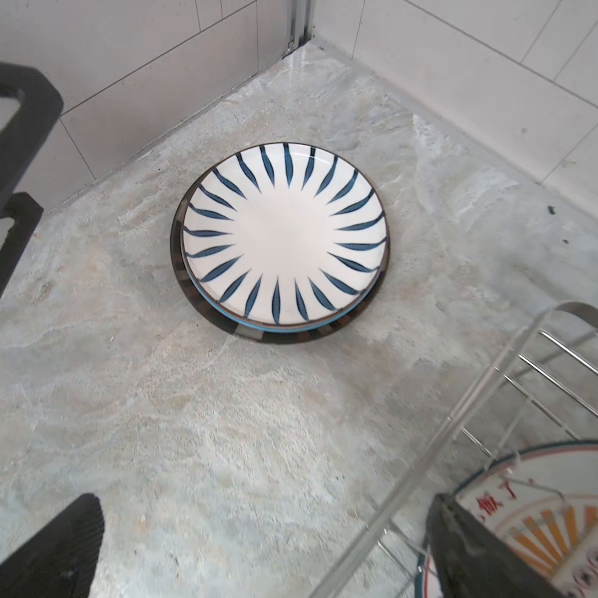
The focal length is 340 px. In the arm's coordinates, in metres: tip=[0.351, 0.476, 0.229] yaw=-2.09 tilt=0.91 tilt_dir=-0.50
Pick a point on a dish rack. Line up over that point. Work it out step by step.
Dish rack: at (380, 538)
Going straight down, the gripper lands at: (266, 495)
Error right in the image ≈ 0.092 m
Error up in the image ≈ -0.028 m
Image right, in the arm's axes = (cos(yaw), sin(yaw)) = (cos(-2.09), sin(-2.09)) = (-0.496, -0.868)
Image up, in the arm's axes = (-sin(yaw), cos(yaw)) = (0.868, -0.496)
Move = error right * image right + error up * image up = 0.092 * (-0.496, -0.868) + (-0.028) * (0.868, -0.496) = (-0.070, -0.066) m
New position = tip + move = (0.351, 0.476) + (-0.070, -0.066) = (0.281, 0.410) m
Distance to move = sqrt((-0.070)^2 + (-0.066)^2) = 0.096 m
Lined up already (within 0.02 m)? 0.096 >= 0.02, so no
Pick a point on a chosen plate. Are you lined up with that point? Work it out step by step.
Chosen plate: at (284, 237)
Going straight down, the gripper lands at: (266, 495)
Error right in the image ≈ 0.019 m
Error up in the image ≈ 0.217 m
Image right, in the arm's axes = (cos(yaw), sin(yaw)) = (cos(-2.09), sin(-2.09)) = (-0.496, -0.868)
Image up, in the arm's axes = (-sin(yaw), cos(yaw)) = (0.868, -0.496)
Move = error right * image right + error up * image up = 0.019 * (-0.496, -0.868) + 0.217 * (0.868, -0.496) = (0.179, -0.124) m
New position = tip + move = (0.351, 0.476) + (0.179, -0.124) = (0.530, 0.352) m
Distance to move = sqrt(0.179^2 + (-0.124)^2) = 0.218 m
Lined up (within 0.02 m)? 0.218 >= 0.02, so no
